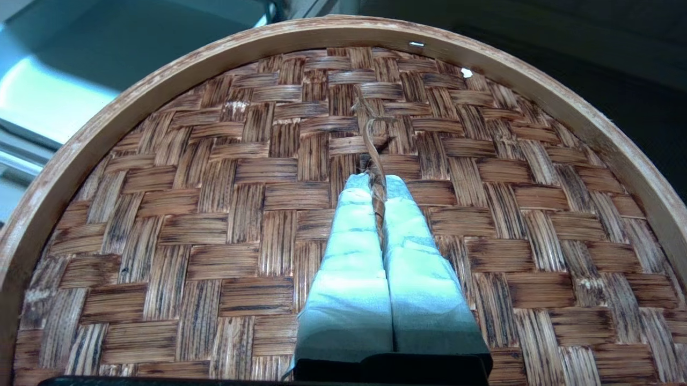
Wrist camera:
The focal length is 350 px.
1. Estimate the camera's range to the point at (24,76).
Approximately 55.1 centimetres.
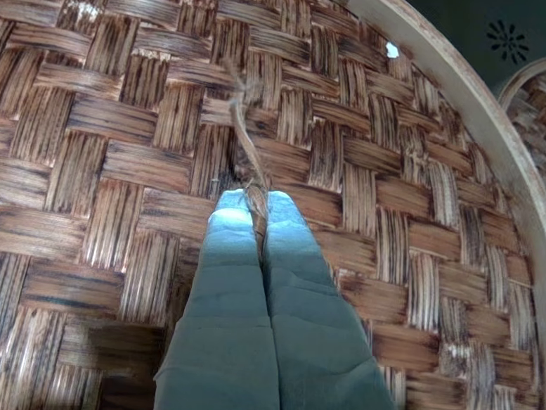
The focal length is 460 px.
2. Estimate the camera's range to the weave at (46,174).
Approximately 12.5 centimetres.
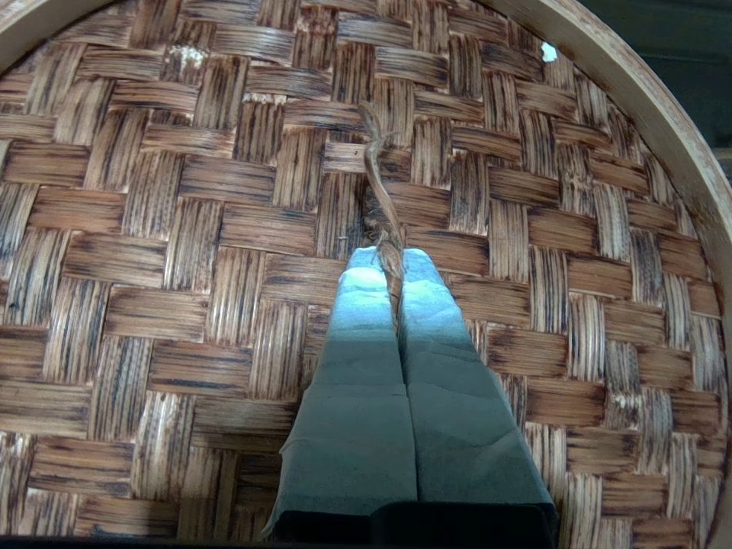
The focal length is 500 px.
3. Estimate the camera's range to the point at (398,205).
Approximately 16.2 centimetres.
